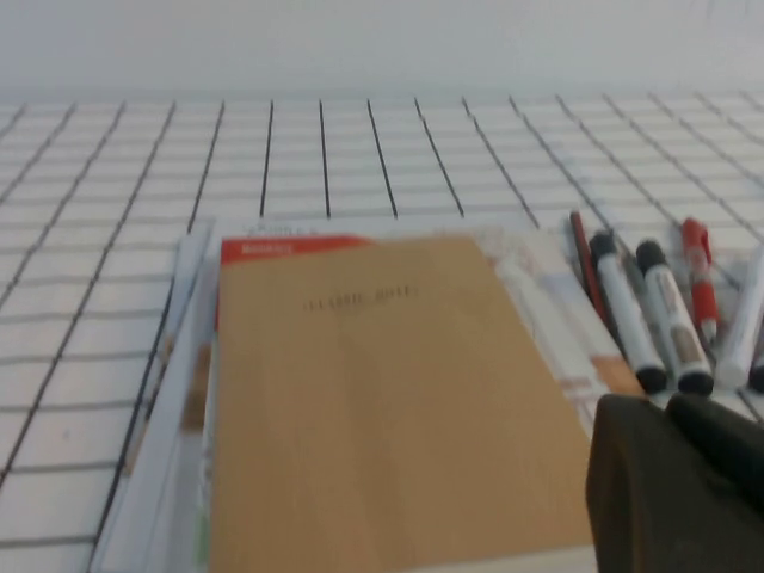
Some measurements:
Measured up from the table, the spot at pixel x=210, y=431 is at 3 centimeters.
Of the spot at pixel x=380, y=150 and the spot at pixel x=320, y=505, the spot at pixel x=320, y=505 is higher.
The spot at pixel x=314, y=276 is 3 centimeters above the table.
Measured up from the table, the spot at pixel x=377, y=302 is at 4 centimeters.
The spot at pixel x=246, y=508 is 3 centimeters above the table.
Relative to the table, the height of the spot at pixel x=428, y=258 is 4 centimeters.
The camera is 23 centimeters above the table.
